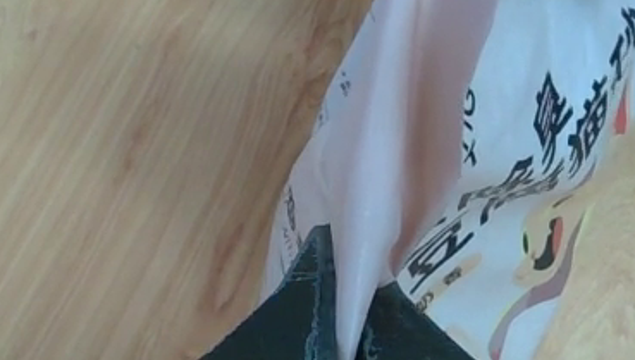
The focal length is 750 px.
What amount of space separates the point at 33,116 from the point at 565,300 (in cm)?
31.3

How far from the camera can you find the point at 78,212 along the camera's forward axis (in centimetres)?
41.4

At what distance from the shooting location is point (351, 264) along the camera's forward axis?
0.11 metres

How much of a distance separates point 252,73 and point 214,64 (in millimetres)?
23

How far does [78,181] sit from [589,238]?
0.924 feet

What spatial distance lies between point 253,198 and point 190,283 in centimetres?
5.6

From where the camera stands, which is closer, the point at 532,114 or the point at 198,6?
the point at 532,114

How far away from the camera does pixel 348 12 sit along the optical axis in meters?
0.45

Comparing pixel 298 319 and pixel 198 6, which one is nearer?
pixel 298 319

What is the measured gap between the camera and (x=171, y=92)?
43.5cm

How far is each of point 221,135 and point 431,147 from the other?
30.8 cm

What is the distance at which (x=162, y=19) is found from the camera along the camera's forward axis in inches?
17.72

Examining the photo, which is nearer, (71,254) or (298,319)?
(298,319)

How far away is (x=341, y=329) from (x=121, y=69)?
14.76 inches

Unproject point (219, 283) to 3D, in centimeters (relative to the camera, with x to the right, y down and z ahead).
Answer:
(-5.1, 5.4, 39.8)

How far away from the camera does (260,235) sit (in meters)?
0.41

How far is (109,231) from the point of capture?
0.41 metres

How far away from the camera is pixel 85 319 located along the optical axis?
1.298 feet

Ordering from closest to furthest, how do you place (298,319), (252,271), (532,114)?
(298,319)
(532,114)
(252,271)

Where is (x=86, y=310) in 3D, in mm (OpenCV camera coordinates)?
(-120, 68, 397)

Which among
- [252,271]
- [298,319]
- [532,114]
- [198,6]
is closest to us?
[298,319]

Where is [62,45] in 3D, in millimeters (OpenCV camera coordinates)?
(-152, -80, 448)

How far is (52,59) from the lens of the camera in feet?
1.46
